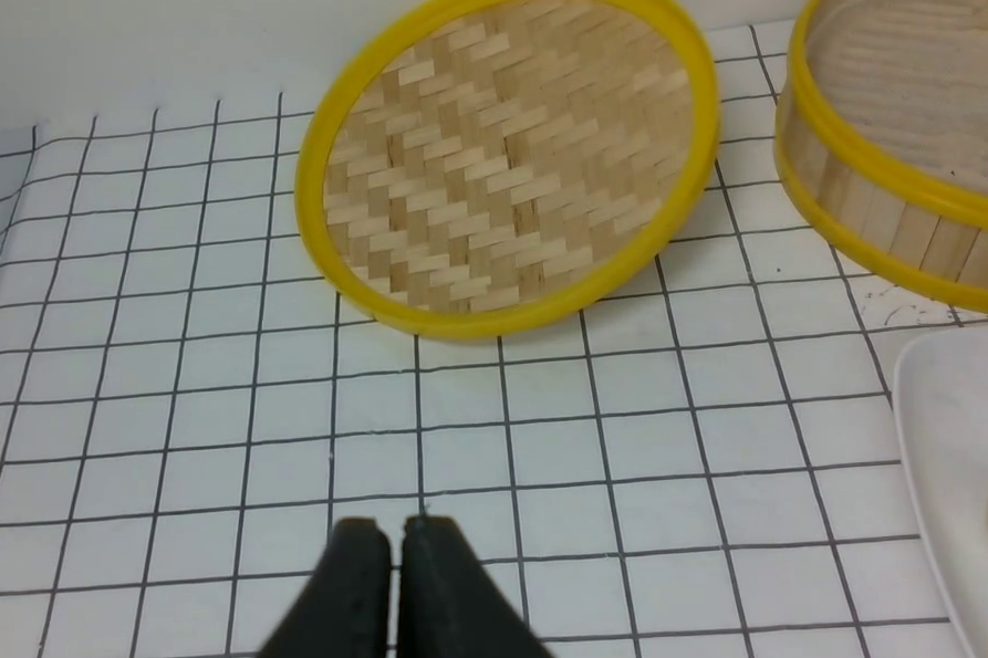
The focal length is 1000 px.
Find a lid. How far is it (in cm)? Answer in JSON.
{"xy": [508, 150], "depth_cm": 63.1}
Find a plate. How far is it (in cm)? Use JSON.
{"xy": [985, 377], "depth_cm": 49.4}
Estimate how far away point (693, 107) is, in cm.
56.2
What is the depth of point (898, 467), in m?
0.49
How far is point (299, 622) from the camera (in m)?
0.09
